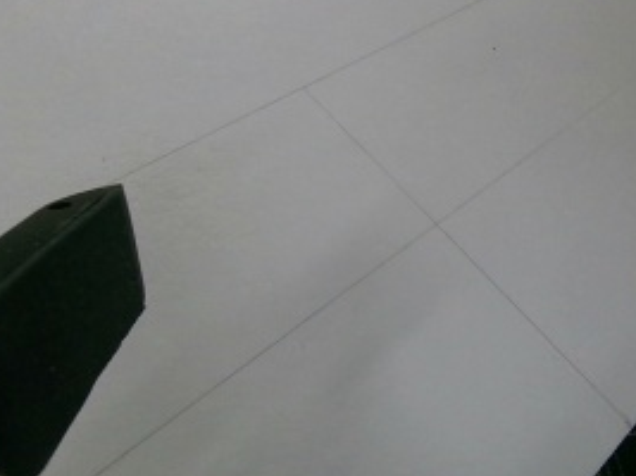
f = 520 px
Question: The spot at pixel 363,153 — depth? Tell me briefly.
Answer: 23 cm or so.

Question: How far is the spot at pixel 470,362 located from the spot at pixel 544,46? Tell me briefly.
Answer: 19 cm or so.

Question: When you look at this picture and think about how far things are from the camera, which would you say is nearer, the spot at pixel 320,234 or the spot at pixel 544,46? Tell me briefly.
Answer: Pretty sure it's the spot at pixel 320,234.

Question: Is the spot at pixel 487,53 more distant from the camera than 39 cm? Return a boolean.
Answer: False

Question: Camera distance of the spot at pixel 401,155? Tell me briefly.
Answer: Looks like 24 cm.

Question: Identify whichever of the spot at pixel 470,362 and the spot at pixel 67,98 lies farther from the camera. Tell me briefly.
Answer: I'd go with the spot at pixel 67,98.

